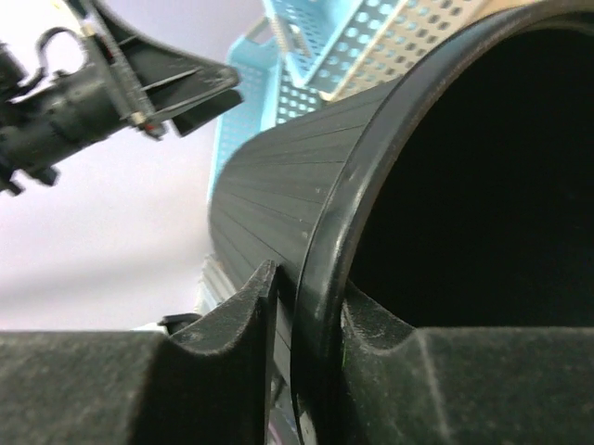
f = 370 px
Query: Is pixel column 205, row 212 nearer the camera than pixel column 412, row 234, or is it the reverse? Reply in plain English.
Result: pixel column 412, row 234
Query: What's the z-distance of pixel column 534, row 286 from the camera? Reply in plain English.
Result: 0.21 meters, roughly.
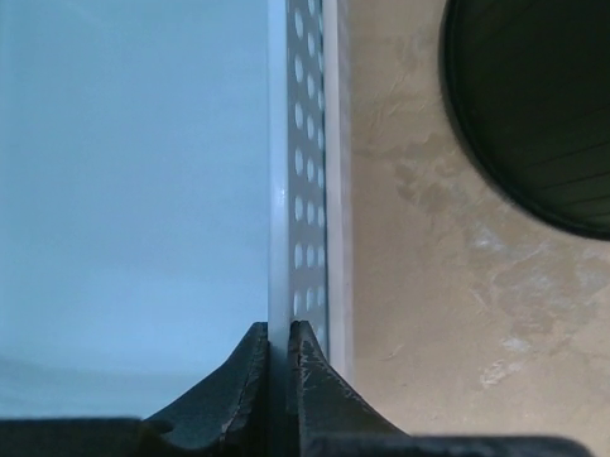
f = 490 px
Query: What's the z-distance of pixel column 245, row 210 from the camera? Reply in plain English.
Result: 0.22 meters, roughly.
